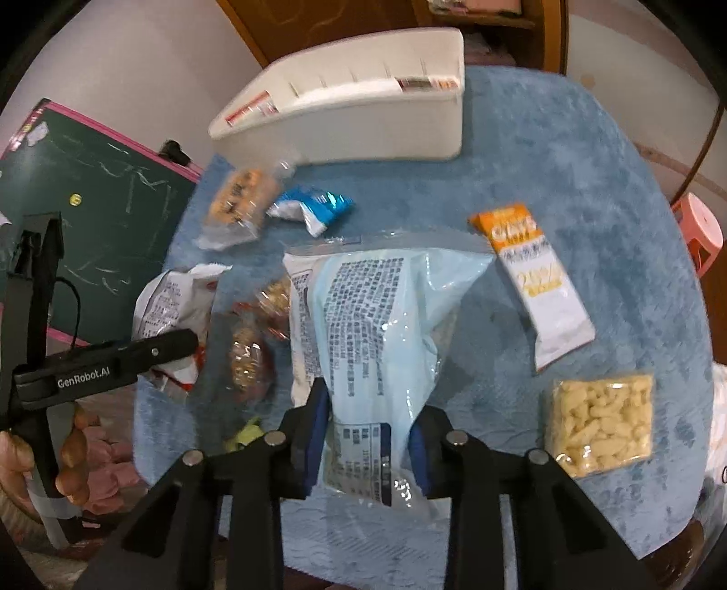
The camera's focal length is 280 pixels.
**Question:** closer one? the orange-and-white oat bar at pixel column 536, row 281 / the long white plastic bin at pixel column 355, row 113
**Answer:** The orange-and-white oat bar

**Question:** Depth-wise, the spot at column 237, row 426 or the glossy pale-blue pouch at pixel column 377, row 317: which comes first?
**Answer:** The glossy pale-blue pouch at pixel column 377, row 317

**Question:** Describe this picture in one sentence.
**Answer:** A black gripper reaches over a blue-covered table scattered with packaged snacks, with an open white bin at the far end and a second gripper held by a person on the left.

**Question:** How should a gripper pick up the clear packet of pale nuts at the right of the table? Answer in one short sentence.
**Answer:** Grip it gently by its sides so the thin plastic doesn't tear.

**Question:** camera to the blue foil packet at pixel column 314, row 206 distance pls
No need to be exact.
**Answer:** 0.24 m

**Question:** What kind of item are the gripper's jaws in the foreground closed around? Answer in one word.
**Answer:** Packet

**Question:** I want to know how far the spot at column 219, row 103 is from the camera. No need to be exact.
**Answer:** 0.85 m

